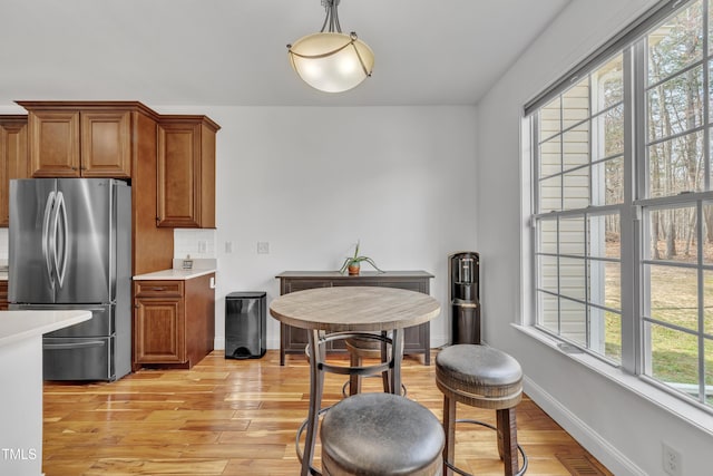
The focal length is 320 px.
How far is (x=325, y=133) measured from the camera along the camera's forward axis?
3.57m

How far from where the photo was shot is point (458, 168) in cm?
357

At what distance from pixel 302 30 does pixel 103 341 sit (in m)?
2.94

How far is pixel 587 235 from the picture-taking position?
2.02 m

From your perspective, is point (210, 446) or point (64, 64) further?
point (64, 64)

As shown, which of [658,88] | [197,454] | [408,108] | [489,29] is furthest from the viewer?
[408,108]

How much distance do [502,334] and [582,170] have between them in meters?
1.59

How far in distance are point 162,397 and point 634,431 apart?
299 cm

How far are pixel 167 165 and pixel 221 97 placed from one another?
0.89 meters

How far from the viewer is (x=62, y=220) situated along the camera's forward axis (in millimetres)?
2646

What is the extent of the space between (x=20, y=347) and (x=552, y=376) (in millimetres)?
2876

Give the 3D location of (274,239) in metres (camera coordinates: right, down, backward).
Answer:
(-0.91, 0.01, -3.55)

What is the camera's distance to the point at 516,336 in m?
2.67

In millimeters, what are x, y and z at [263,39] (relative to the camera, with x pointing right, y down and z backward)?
(-682, -1453, -2338)

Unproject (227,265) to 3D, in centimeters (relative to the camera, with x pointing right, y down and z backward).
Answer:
(-143, 31, -354)

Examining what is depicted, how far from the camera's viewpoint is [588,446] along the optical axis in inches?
70.9

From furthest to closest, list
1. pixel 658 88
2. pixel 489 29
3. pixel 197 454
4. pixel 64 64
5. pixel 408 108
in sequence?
pixel 408 108
pixel 64 64
pixel 489 29
pixel 197 454
pixel 658 88

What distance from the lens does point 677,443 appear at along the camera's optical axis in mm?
1309

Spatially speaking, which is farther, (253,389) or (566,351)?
(253,389)

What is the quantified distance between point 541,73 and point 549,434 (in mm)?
2421

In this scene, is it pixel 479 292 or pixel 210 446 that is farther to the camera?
pixel 479 292

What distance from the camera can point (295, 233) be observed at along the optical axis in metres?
3.56

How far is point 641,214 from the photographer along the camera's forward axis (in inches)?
62.2
